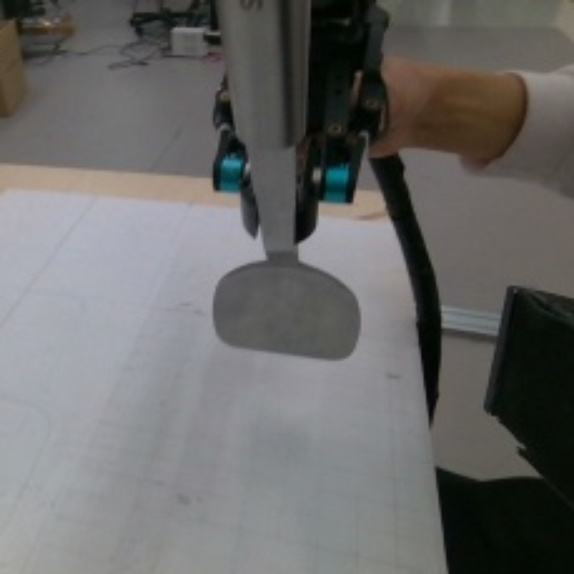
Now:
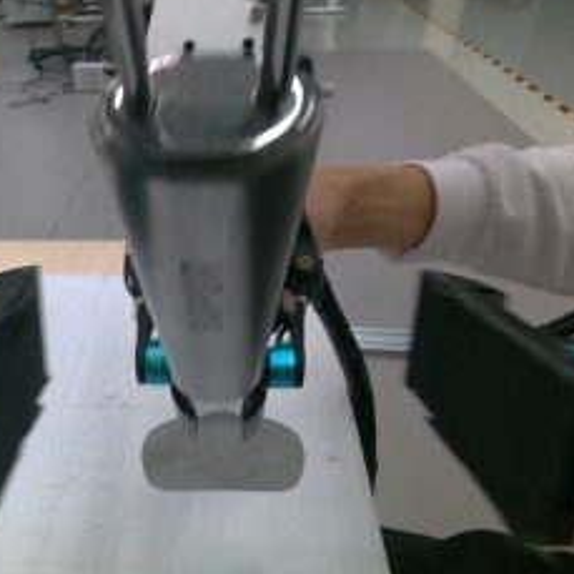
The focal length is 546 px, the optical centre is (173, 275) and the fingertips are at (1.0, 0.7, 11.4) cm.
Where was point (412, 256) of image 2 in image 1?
[494, 168]
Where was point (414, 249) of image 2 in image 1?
[497, 159]
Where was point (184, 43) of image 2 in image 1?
out of view
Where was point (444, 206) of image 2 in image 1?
[535, 116]
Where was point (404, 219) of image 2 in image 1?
[490, 123]
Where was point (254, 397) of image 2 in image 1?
[305, 216]
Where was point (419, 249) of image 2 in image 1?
[503, 159]
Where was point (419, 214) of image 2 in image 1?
[507, 120]
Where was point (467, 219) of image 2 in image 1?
[558, 131]
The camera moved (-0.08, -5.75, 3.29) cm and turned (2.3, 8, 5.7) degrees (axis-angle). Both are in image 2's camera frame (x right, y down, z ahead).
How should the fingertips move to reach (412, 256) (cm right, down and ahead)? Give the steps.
Match in image 1: (494, 168)
Lens distortion: small
Without the rotation = (494, 168) rotated by (-2.3, -8, -5.7) degrees = (387, 171)
Shift in y = 171 - 256 = -85 px
Pixels from centre = 171 - 275 = -104 px
Depth = (focal length × move down - pixels from centre × move ahead) / shift = (546 × (-5.75) - (-104) × 3.29) / (-85) = (-3139.5 - (-342.16)) / (-85) = -2797.34 / (-85) = 32.9 cm
Right of the camera = (x - centre x) × depth / focal length = (412 - 173) × 32.9 / 546 = 14.4 cm
Down from the camera = (y - centre y) × depth / focal length = (256 - 275) × 32.9 / 546 = -1.1 cm
From the fingertips = (right, down, depth) - fingertips = (14.4, -1.1, 32.9) - (1.0, 0.7, 11.4) = (13.4, -1.8, 21.5) cm
Between the fingers? no
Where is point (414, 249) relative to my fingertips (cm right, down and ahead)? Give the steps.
Match in image 1: (497, 159)
Lens distortion: small
Without the rotation = (497, 159) rotated by (-2.3, -8, -5.7) degrees = (388, 163)
Shift in y = 163 - 249 = -86 px
Pixels from centre = 163 - 275 = -112 px
Depth = (focal length × move down - pixels from centre × move ahead) / shift = (546 × (-5.75) - (-112) × 3.29) / (-86) = (-3139.5 - (-368.48)) / (-86) = -2771.02 / (-86) = 32.2 cm
Right of the camera = (x - centre x) × depth / focal length = (414 - 173) × 32.2 / 546 = 14.2 cm
Down from the camera = (y - centre y) × depth / focal length = (249 - 275) × 32.2 / 546 = -1.5 cm
From the fingertips = (right, down, depth) - fingertips = (14.2, -1.5, 32.2) - (1.0, 0.7, 11.4) = (13.2, -2.2, 20.8) cm
Between the fingers? no
